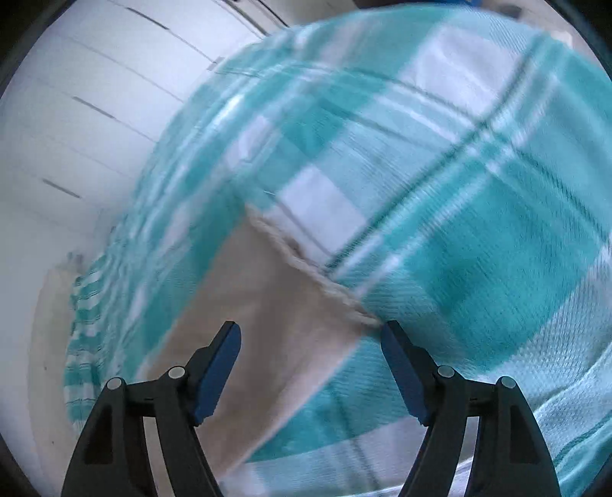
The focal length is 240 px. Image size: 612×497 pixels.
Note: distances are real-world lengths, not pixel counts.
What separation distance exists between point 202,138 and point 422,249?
19.96 inches

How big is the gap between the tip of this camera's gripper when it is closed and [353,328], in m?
0.028

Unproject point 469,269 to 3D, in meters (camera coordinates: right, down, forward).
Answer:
(0.085, 0.004, 0.106)

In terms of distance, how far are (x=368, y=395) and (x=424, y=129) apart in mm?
180

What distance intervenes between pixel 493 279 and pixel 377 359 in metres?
0.081

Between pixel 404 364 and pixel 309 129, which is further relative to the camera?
pixel 309 129

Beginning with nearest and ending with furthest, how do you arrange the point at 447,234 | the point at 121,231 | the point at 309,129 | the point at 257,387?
the point at 447,234, the point at 257,387, the point at 309,129, the point at 121,231

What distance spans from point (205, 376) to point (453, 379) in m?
0.090

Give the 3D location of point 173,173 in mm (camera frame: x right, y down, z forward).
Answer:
(-341, -223, 486)

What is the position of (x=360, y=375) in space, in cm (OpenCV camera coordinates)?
(3.0, 6.8, 12.8)

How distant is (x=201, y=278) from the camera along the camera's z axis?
25.8 centimetres

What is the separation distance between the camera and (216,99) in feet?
1.689

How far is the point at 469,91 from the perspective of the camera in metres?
0.112

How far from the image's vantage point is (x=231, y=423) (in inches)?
6.76

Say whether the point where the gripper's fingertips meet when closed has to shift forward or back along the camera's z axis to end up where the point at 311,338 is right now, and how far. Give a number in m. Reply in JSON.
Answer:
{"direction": "forward", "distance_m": 0.024}

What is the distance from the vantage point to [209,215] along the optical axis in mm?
287

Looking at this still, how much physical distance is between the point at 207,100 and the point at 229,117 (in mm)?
397

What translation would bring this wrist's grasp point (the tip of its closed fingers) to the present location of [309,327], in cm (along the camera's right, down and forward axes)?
(-0.2, 0.8, 2.7)

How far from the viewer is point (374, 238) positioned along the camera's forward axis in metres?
0.144

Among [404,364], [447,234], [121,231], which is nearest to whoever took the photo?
[404,364]

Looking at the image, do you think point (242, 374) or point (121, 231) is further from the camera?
point (121, 231)

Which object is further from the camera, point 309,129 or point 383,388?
point 309,129

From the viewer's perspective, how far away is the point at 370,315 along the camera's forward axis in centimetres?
13.6

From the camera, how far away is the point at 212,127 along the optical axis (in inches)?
16.53

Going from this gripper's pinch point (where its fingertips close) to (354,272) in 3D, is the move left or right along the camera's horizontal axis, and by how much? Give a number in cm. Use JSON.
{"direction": "right", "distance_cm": 2.7}

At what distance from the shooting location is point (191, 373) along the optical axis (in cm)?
7.3

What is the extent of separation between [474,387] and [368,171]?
0.148m
